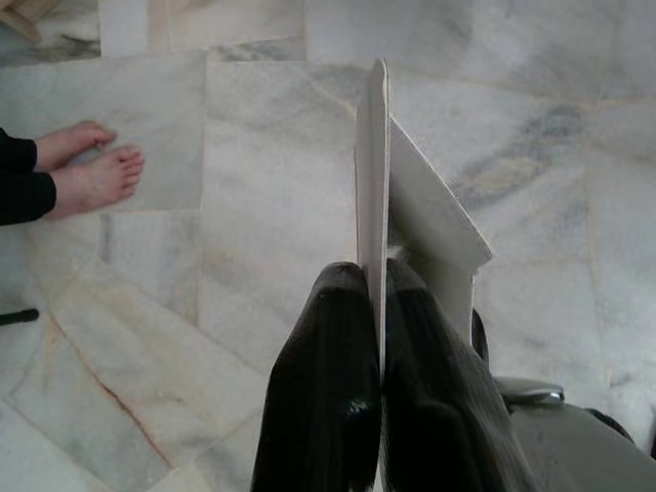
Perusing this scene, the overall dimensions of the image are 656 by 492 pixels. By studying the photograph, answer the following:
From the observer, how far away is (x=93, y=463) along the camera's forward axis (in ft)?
2.451

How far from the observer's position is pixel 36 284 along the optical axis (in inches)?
32.01

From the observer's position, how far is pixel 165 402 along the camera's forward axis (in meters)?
0.729

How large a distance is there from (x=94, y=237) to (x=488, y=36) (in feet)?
2.616

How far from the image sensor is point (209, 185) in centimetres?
75.1

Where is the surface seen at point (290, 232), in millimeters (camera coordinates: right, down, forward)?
(-67, -26, 714)

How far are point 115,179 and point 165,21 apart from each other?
333 mm

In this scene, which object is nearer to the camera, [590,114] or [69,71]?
[590,114]

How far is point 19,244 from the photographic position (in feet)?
2.724

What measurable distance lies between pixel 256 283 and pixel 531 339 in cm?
44.6

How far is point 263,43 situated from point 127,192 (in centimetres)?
37.5

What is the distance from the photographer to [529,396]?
0.999 ft

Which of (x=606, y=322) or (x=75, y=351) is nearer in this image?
(x=606, y=322)

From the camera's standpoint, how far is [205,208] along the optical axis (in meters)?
0.747

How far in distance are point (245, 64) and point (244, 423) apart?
0.640 metres

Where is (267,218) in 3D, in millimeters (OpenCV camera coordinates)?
(-108, -49, 723)

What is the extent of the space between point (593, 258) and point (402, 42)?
47.3cm

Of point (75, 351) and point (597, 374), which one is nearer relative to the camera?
point (597, 374)

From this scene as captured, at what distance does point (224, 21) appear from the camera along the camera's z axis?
788 millimetres

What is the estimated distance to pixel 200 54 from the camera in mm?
790

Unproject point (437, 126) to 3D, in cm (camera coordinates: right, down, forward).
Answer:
(17.9, -20.1, 69.0)
